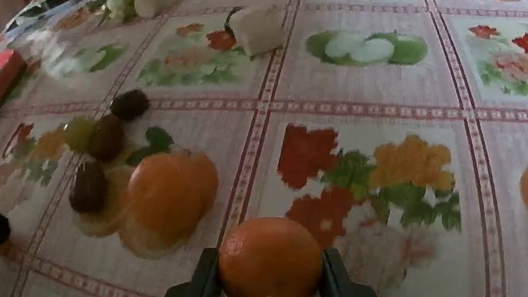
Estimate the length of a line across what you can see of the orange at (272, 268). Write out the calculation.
Physical size: about 3.4 cm
Edge pixels: (219, 268), (321, 268)
Size in pixels = 321 - 219 = 102 px
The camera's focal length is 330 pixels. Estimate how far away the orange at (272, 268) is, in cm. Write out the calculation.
Distance = focal length * physical size / size in pixels = 330 * 3.4 / 102 = 11.0 cm
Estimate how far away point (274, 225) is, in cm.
10.9
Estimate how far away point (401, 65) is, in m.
0.19
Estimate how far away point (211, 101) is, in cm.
20.1
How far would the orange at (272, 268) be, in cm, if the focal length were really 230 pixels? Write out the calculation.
Distance = focal length * physical size / size in pixels = 230 * 3.4 / 102 = 7.7 cm
